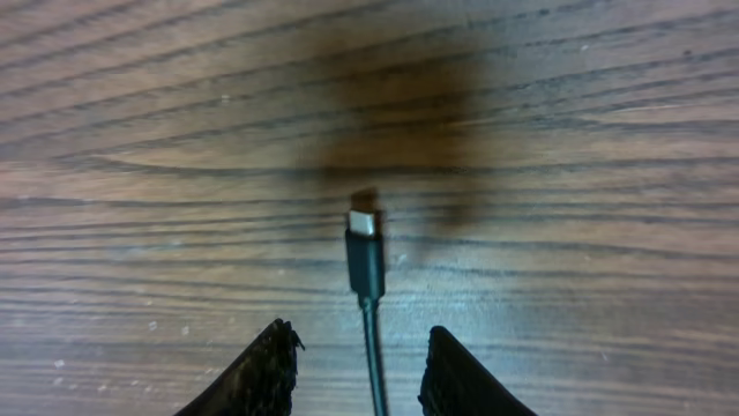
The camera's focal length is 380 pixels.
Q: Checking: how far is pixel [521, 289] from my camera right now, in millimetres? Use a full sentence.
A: The camera is separated from pixel [521, 289] by 114 millimetres.
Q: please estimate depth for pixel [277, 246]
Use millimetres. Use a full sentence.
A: In camera coordinates, pixel [277, 246] has a depth of 119 millimetres.
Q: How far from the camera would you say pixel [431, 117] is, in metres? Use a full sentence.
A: The range from the camera to pixel [431, 117] is 0.099 metres.
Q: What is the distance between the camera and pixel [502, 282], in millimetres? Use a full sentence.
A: The depth of pixel [502, 282] is 114 millimetres.
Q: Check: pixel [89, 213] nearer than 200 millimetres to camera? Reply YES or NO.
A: YES.
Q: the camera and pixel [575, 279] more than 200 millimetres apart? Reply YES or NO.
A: NO.
